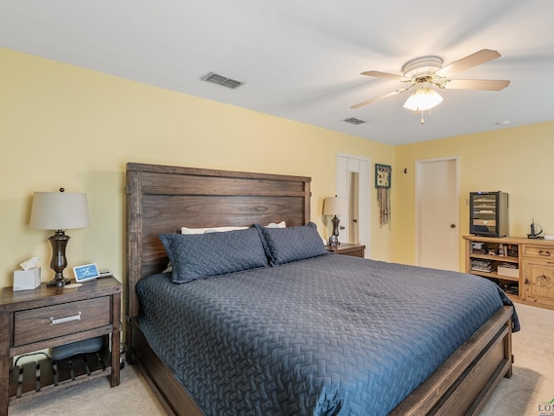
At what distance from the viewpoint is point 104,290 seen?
2112 millimetres

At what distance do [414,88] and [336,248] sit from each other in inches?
78.8

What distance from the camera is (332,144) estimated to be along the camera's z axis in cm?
447

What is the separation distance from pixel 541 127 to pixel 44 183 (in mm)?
5699

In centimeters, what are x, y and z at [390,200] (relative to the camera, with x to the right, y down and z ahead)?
(215, -14, 556)

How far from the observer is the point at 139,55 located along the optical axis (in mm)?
2239

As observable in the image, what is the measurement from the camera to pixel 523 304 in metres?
3.83

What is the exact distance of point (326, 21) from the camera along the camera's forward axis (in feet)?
5.95

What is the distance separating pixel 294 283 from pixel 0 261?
2106 mm

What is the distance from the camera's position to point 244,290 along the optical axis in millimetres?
1954

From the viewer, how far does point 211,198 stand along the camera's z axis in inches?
120

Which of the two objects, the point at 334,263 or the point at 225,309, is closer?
the point at 225,309

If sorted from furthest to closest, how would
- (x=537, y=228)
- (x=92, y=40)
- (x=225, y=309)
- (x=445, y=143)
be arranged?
1. (x=445, y=143)
2. (x=537, y=228)
3. (x=92, y=40)
4. (x=225, y=309)

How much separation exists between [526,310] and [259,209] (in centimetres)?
351

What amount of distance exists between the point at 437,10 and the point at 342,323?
1.82 m

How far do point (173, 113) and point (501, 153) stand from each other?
179 inches

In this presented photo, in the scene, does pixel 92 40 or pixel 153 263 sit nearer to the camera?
pixel 92 40

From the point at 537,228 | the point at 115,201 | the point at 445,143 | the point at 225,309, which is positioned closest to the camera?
the point at 225,309

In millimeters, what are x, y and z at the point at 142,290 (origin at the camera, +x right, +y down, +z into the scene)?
(-1090, 673, 2429)

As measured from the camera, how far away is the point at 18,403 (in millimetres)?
1911

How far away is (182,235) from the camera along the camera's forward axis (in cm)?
249

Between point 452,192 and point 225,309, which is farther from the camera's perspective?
point 452,192

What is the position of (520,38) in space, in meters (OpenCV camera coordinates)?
(1.61, -1.12, 1.94)
